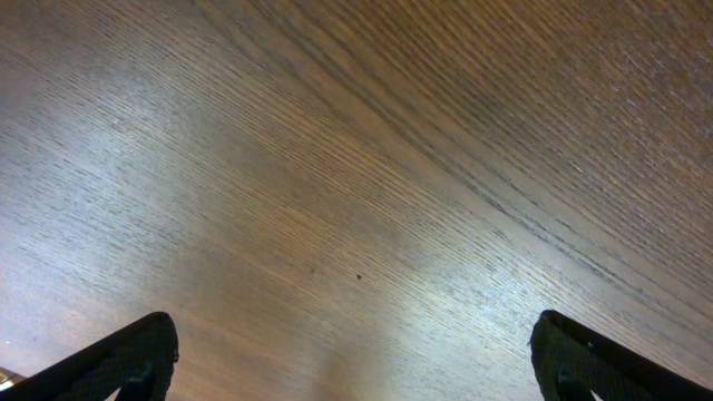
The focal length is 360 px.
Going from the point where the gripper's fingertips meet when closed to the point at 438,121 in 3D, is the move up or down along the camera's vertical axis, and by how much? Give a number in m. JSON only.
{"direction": "up", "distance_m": 0.066}

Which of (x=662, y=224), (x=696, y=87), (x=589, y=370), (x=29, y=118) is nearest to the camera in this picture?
(x=589, y=370)

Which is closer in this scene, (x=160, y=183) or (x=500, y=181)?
(x=500, y=181)

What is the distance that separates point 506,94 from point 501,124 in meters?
0.012

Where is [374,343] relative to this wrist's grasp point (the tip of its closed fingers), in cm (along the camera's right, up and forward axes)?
(1.1, -5.7, 13.4)

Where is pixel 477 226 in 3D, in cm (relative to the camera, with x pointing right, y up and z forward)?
(5.6, -1.2, 17.1)

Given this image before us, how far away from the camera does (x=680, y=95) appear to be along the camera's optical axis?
0.420 ft

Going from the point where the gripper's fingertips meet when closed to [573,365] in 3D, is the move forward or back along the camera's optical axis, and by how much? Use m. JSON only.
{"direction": "back", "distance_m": 0.017}

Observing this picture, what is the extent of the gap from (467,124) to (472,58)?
0.99 inches

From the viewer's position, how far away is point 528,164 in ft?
0.494

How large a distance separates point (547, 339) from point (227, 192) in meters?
0.152

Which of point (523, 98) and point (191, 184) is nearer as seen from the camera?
point (523, 98)

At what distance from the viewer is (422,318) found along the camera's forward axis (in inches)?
8.26

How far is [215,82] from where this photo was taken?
0.153 metres

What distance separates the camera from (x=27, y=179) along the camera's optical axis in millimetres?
201

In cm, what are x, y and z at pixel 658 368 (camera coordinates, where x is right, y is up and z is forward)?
(5.4, -3.0, 6.4)

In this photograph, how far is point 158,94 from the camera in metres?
0.160

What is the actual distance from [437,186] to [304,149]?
0.203 feet

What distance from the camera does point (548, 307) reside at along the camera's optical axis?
0.627 feet

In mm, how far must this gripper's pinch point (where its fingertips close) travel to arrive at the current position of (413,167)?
85

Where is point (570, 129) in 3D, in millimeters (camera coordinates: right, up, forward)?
(83, 28, 140)

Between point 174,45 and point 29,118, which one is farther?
point 29,118

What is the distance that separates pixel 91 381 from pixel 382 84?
0.125 meters

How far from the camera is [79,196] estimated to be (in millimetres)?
202

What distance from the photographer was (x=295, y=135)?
6.31 inches

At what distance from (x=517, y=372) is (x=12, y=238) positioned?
0.332 meters

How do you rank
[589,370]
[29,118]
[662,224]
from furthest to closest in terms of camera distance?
1. [29,118]
2. [662,224]
3. [589,370]
